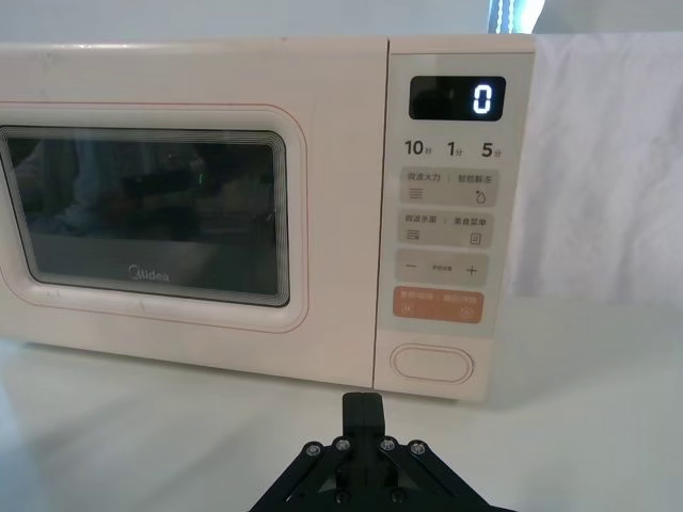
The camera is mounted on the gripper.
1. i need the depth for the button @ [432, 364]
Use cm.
I'd estimate 29.5 centimetres.
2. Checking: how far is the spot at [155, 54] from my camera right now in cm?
Its depth is about 25.8 centimetres.
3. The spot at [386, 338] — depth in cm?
The depth is 29.4 centimetres.
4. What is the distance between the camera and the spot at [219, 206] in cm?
Looks like 29.1 centimetres.
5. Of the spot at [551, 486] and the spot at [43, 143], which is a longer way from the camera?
The spot at [43, 143] is farther.
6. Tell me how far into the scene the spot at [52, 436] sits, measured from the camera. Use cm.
Roughly 27.8 centimetres.
